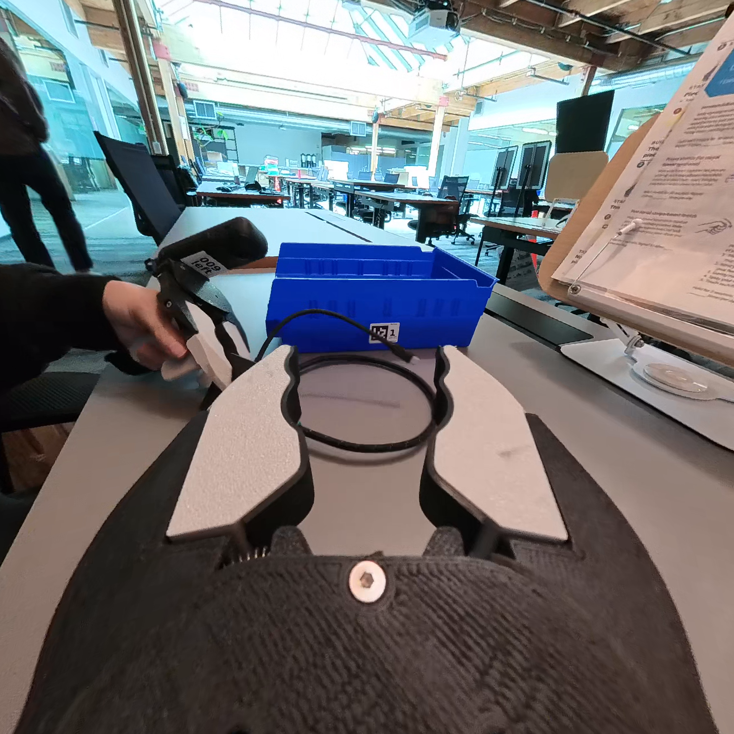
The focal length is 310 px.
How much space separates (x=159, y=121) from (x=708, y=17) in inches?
308.73

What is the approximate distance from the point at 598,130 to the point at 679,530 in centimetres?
197.1

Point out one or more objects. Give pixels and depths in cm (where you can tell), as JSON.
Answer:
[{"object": "blue bin", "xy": [377, 289], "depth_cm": 37.0}, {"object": "grey table", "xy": [598, 474]}, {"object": "document stand", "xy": [655, 238], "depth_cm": 32.7}]

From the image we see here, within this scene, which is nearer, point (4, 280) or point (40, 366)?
point (4, 280)

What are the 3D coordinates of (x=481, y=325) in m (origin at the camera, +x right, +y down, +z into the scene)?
(0.197, -0.072, 0.527)

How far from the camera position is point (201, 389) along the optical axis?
329 mm

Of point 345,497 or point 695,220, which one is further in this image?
point 695,220

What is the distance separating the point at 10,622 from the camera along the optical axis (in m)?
0.157

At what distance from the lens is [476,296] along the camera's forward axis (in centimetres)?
40.0

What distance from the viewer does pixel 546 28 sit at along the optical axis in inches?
186.83

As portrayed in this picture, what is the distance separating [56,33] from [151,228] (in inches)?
227.70

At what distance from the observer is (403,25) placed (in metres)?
4.728

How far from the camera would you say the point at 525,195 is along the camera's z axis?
133.37 inches

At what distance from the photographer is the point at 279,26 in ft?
15.442

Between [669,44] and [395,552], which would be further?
[669,44]

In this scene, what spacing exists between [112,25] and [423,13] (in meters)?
4.552

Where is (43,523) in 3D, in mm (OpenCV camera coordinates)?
(-210, 102, 200)

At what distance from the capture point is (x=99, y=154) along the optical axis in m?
4.544
